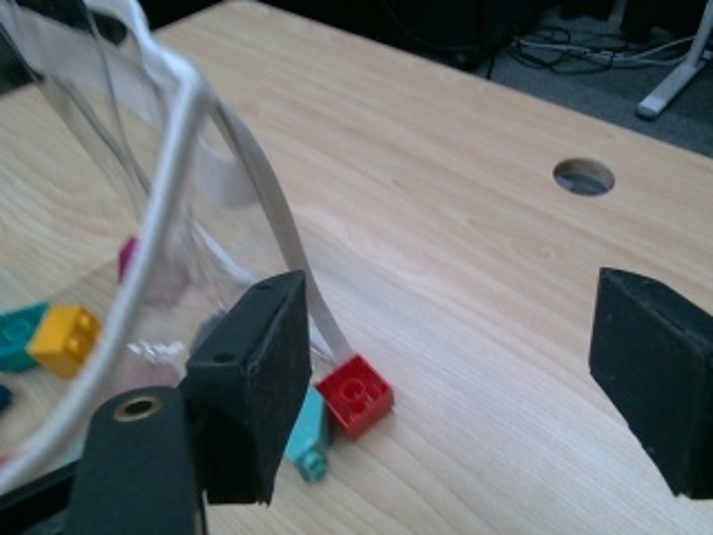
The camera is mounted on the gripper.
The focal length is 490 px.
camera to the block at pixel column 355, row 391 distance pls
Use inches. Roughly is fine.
10

